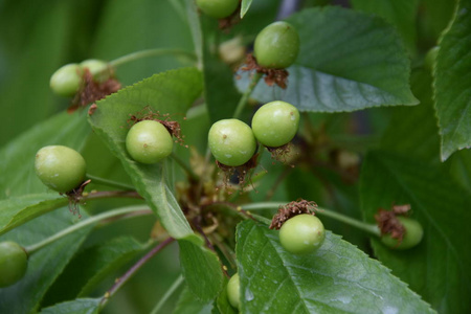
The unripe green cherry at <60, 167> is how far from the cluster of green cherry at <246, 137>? 3.6 centimeters
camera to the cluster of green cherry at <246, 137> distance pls 16.2 centimeters
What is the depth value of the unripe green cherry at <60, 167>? 16.5 centimeters
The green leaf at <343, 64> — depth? 19.6 centimeters
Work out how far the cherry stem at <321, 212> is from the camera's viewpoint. 18.2 centimeters
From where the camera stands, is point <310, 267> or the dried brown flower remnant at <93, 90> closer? Point <310, 267>
